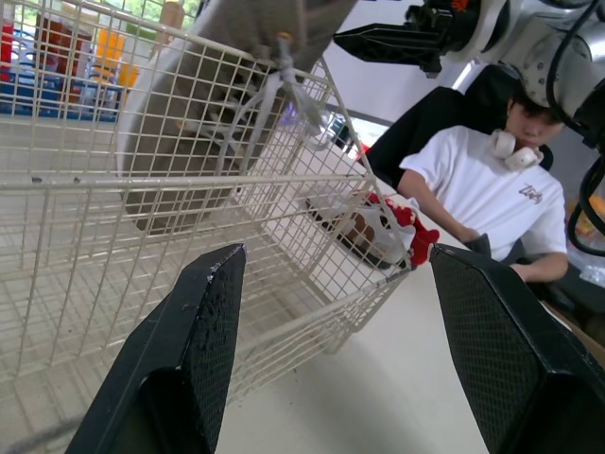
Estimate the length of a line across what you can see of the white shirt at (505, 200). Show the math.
Actual span ≈ 52.2 cm
Opposite edges: (437, 133), (558, 251)
Span in the image = √((558 - 437)² + (251 - 133)²) = 169 px
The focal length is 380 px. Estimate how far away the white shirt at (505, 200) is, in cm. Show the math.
Distance from the camera = focal length · actual span / span in the image = 380 · 52.2 / 169 = 117.4 cm
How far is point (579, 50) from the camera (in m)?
0.269
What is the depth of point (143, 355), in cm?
6.0
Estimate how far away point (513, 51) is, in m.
0.310
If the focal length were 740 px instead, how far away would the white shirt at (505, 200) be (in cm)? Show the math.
Distance from the camera = focal length · actual span / span in the image = 740 · 52.2 / 169 = 228.6 cm
